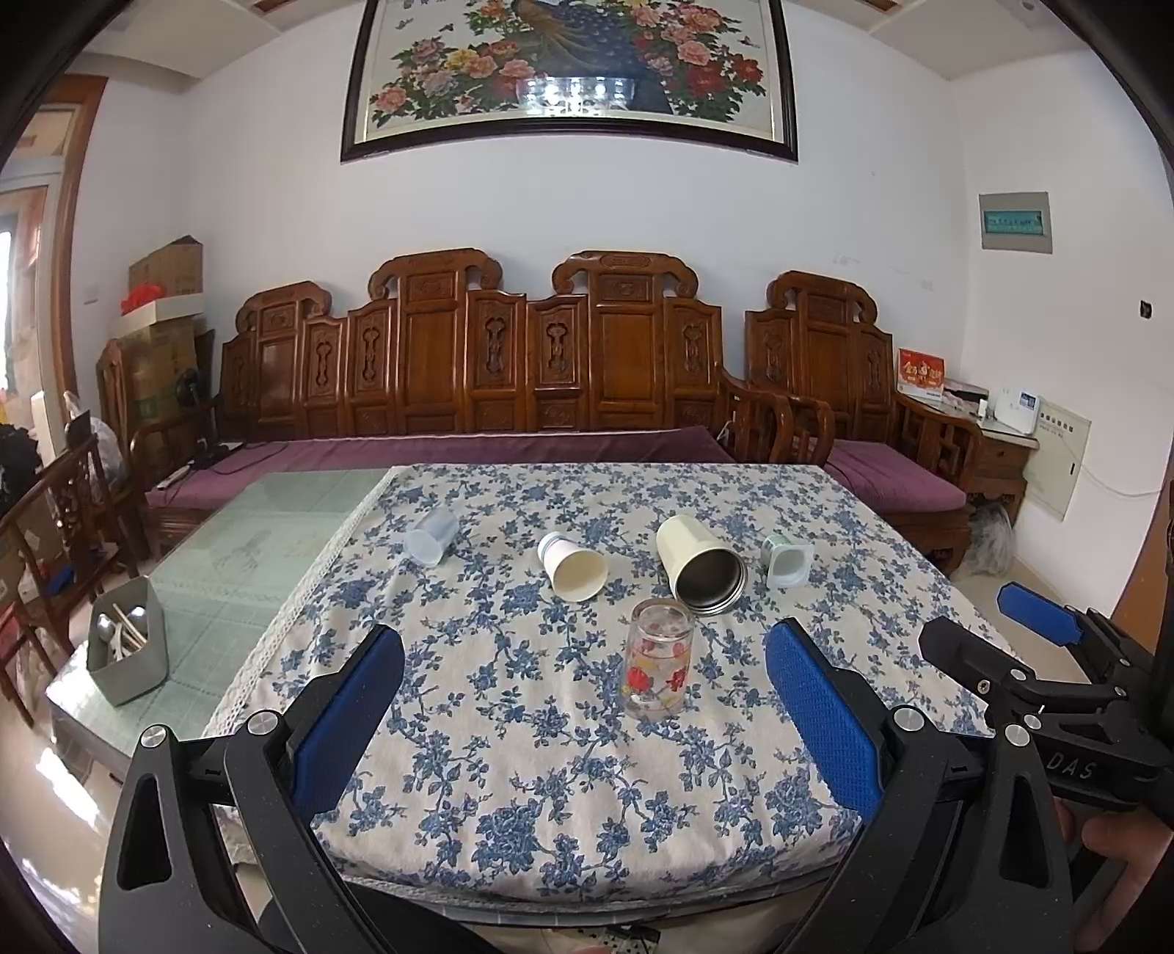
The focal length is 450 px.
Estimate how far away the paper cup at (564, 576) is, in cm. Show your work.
Actual size ≈ 6.6 cm
Edge pixels: (555, 594), (581, 546)
Size in pixels = √((581 − 555)² + (594 − 546)²) = 55 px
Depth = focal length × actual size ÷ size in pixels = 450 × 6.6 ÷ 55 = 54.0 cm
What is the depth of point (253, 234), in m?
1.319
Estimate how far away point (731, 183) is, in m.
1.349
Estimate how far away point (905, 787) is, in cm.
4.8
